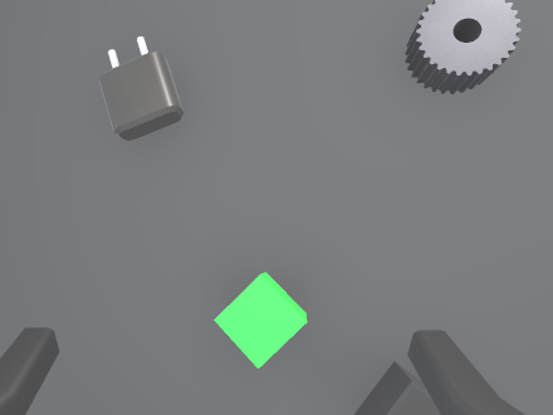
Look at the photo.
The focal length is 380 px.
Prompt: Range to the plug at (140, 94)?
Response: Roughly 202 mm

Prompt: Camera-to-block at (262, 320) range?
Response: Roughly 176 mm

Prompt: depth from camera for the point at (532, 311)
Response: Roughly 198 mm

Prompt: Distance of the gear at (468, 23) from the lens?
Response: Roughly 200 mm

